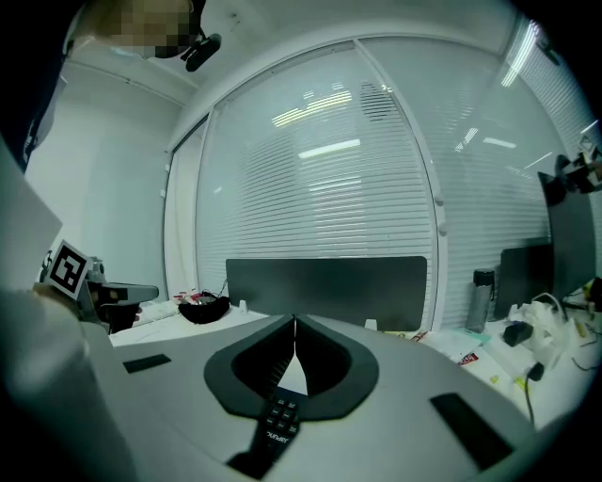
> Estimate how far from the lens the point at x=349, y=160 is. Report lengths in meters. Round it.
Somewhere near 0.45m.
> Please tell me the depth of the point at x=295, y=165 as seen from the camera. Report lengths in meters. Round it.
Roughly 0.54m.
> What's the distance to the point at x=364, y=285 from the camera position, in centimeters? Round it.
Roughly 40cm.
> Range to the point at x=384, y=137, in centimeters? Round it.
The camera is 39cm from the point at x=384, y=137.
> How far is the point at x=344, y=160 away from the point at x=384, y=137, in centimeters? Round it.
It's about 17cm.
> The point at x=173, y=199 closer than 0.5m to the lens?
No.
